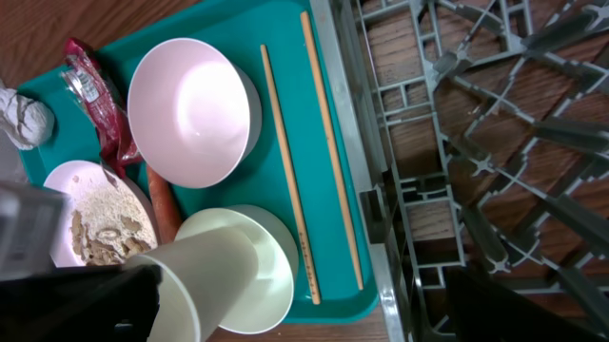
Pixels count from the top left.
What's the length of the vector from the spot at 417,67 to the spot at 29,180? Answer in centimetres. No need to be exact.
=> 48 cm
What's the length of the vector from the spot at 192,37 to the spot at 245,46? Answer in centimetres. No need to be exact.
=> 5 cm
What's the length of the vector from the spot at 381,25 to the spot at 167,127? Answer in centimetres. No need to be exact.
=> 21 cm
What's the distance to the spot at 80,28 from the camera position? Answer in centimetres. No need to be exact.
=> 33 cm
